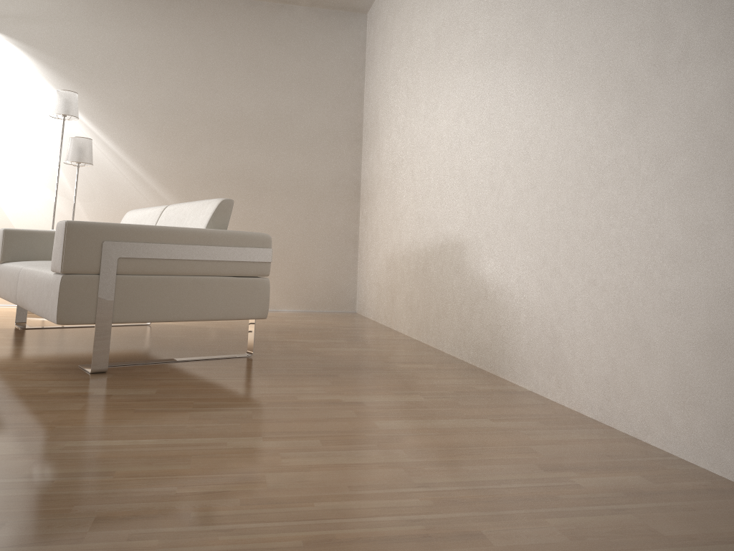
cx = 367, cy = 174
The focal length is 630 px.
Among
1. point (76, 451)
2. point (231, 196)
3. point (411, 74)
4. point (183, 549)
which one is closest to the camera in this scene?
point (183, 549)

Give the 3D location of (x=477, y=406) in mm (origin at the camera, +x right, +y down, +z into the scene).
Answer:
(368, 768, 2085)

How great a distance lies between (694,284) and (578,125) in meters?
0.74

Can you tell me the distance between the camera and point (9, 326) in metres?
3.77

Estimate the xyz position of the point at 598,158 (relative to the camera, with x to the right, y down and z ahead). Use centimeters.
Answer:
(75, -5, 203)

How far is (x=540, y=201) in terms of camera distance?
2396mm

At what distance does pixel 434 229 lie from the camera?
3.62 m

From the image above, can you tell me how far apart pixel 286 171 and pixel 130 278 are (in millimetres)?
3178

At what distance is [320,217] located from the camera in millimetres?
5663

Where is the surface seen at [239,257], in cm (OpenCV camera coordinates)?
(-57, 37, 280)

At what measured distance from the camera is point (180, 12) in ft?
18.4

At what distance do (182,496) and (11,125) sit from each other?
16.0ft

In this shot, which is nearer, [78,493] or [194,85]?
[78,493]

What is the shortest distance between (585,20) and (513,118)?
604mm

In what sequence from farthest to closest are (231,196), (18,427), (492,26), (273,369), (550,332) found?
1. (231,196)
2. (492,26)
3. (273,369)
4. (550,332)
5. (18,427)

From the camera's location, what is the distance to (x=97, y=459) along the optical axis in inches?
55.8

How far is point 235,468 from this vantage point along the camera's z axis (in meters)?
1.39

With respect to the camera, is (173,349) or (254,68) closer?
(173,349)

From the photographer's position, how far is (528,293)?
8.02 feet

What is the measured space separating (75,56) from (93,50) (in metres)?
0.15

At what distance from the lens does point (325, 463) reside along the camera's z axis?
1450 mm

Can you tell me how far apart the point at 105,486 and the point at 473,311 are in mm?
2004
